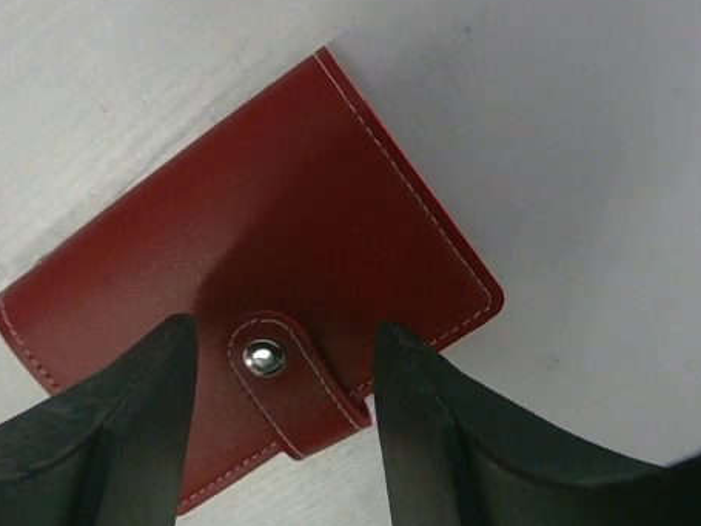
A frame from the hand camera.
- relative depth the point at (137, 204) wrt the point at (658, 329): -2.6 centimetres
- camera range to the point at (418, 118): 16.1 centimetres
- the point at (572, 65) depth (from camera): 15.8 centimetres
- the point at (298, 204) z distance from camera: 14.7 centimetres
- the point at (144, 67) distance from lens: 15.7 centimetres
